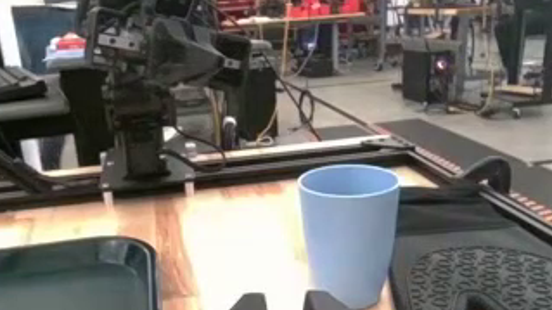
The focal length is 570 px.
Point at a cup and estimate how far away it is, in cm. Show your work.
Pixel: (334, 208)
Edges: (305, 237), (393, 237)
Size in pixels = 393 − 305 = 88 px
Actual size ≈ 6.7 cm
Depth = focal length × actual size / size in pixels = 570 × 6.7 / 88 = 43.4 cm
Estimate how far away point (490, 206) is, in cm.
61.2
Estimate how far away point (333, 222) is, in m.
0.424
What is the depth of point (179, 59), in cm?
54.5
